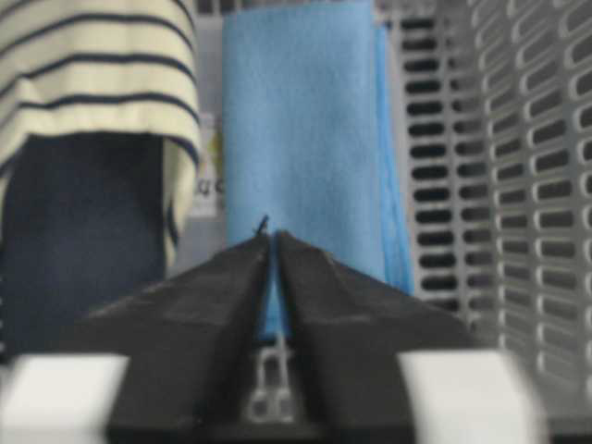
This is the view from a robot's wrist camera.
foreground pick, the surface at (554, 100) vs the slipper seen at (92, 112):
the slipper seen at (92, 112)
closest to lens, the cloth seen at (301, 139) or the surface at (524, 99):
the cloth seen at (301, 139)
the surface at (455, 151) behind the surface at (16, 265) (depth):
7.6 cm
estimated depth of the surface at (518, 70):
31.5 cm
